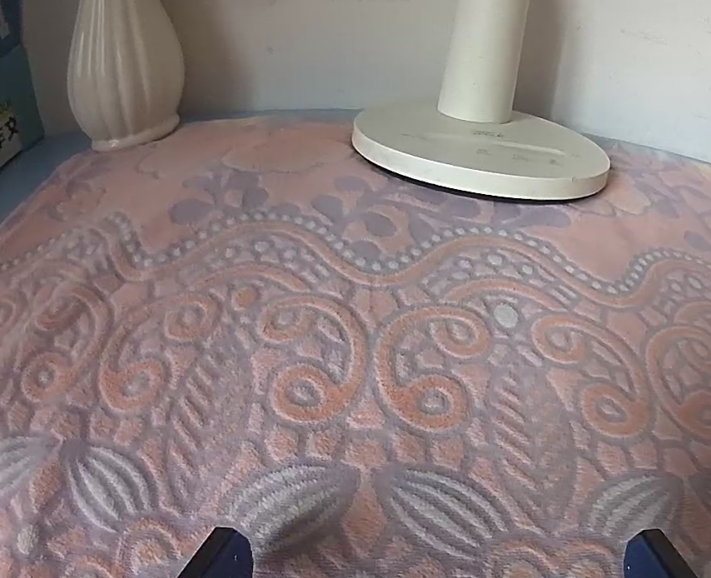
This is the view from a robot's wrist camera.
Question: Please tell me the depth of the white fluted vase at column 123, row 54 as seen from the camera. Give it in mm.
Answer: 307 mm.

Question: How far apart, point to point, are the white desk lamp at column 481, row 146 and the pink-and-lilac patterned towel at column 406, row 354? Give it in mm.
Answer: 152 mm.

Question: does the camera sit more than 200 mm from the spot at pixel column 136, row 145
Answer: Yes.

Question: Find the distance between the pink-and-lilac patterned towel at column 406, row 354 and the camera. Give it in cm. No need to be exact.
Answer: 17 cm.

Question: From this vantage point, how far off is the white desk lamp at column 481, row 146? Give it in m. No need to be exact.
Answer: 0.27 m.

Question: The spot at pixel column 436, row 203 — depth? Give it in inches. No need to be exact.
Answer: 10 in.

